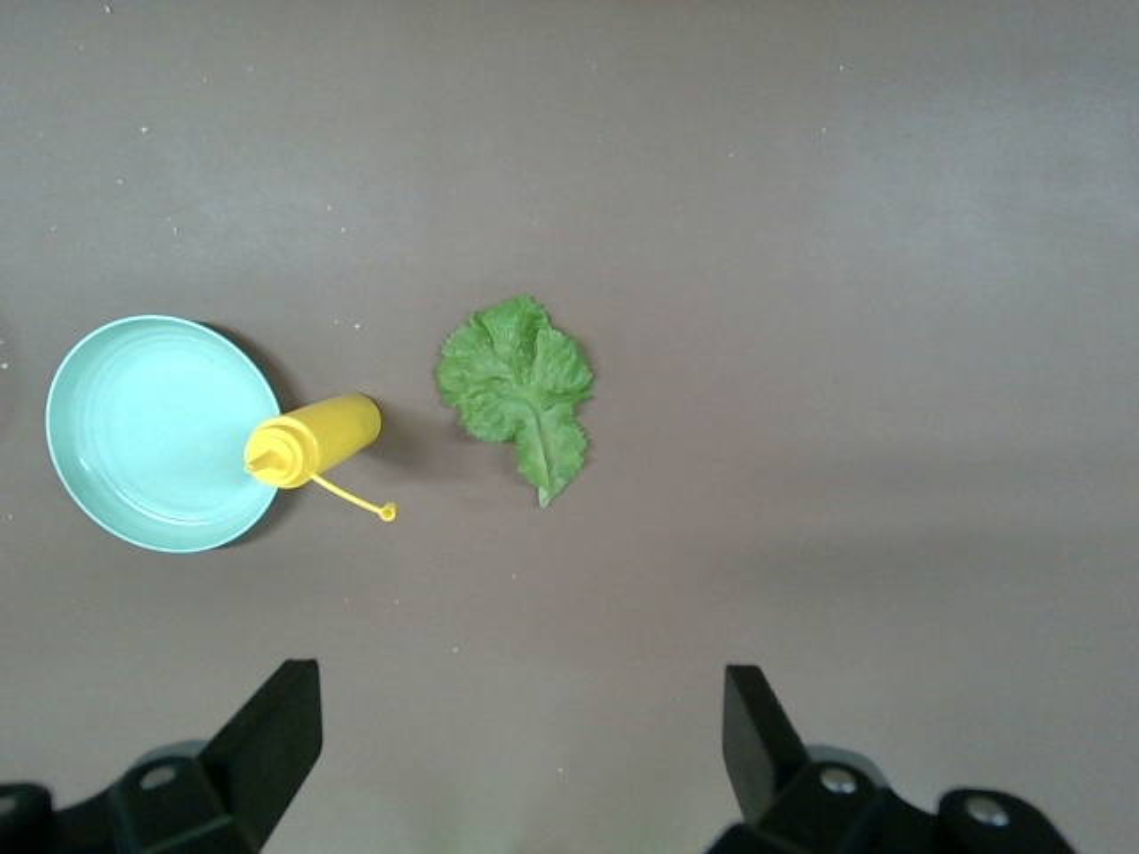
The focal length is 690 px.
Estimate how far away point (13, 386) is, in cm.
58.2
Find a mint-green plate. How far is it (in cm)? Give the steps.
Pixel: (155, 401)
Edges: (156, 548), (166, 317)
Apparent size = sqrt((166 - 156)^2 + (548 - 317)^2) = 231 px
Physical size: about 19.5 cm
Distance from the camera = focal length * physical size / apparent size = 690 * 19.5 / 231 = 58.2 cm
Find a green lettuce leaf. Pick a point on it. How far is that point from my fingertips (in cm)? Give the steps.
Where the fingertips would meet: at (528, 680), depth: about 16.4 cm
Green lettuce leaf: at (511, 374), depth: about 55.6 cm
Forward = object depth - fingertip depth = 55.6 - 16.4 = 39.2 cm
Right of the fingertips: about -3.9 cm
Down from the fingertips: about -10.4 cm
Distance = sqrt(forward^2 + right^2 + down^2) = sqrt(39.2^2 + (-3.9)^2 + (-10.4)^2) = 40.7 cm
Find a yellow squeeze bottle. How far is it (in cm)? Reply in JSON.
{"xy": [294, 445], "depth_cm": 42.9}
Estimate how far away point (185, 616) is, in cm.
61.5
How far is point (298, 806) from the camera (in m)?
0.647
